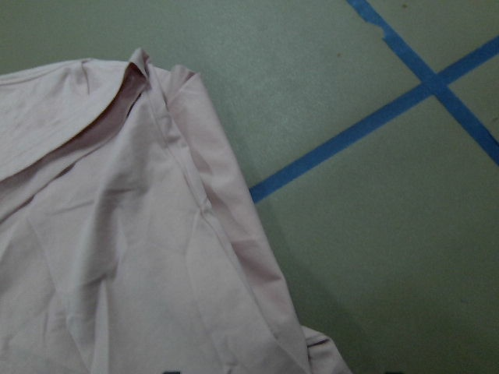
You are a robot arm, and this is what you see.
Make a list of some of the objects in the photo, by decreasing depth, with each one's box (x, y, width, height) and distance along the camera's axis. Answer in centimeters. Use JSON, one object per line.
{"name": "light pink cloth", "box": [0, 50, 350, 324], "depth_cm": 22.0}
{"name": "blue tape", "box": [250, 0, 249, 203], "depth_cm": 21.9}

